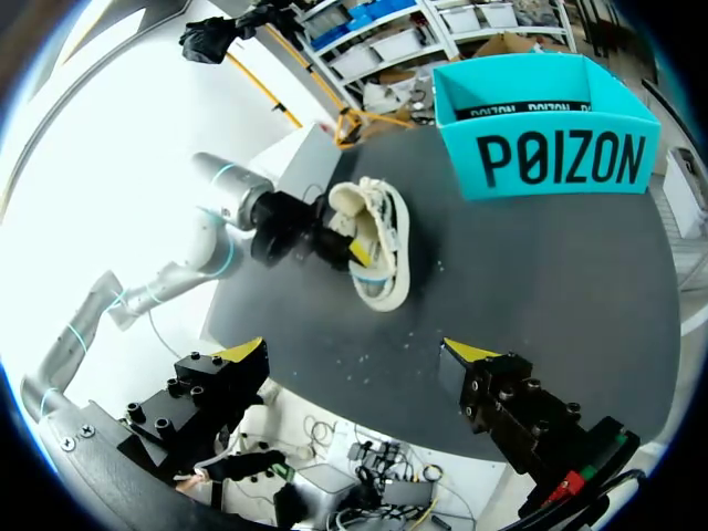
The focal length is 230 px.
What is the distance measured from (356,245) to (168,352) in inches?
62.31

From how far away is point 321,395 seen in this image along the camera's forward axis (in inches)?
13.67

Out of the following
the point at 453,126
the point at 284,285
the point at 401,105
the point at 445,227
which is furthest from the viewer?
the point at 401,105

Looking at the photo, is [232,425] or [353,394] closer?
[232,425]

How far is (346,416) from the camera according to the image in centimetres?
30.6

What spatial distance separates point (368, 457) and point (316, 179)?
1.072 meters

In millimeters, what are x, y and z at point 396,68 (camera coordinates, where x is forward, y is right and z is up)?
(1815, 434, 2054)

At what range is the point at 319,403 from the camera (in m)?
0.342

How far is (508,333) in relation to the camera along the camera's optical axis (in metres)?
0.242

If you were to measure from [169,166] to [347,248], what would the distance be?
5.355 ft

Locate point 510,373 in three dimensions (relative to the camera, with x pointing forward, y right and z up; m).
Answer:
(0.060, 0.053, -0.038)

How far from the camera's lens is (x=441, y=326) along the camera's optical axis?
0.979 feet

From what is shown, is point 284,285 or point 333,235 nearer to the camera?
point 333,235

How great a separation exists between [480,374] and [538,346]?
241 millimetres

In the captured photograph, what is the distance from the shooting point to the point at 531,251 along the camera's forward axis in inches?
10.44

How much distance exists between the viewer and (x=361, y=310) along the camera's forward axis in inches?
15.23

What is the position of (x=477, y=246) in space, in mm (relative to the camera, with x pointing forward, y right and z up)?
(320, 184, 24)

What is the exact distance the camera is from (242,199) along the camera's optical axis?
310 millimetres

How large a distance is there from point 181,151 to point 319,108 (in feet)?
4.585

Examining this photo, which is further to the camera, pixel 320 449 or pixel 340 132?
pixel 340 132

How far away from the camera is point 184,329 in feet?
3.973

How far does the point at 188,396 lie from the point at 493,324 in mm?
315

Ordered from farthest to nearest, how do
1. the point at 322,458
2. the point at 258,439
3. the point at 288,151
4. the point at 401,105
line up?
1. the point at 401,105
2. the point at 258,439
3. the point at 322,458
4. the point at 288,151
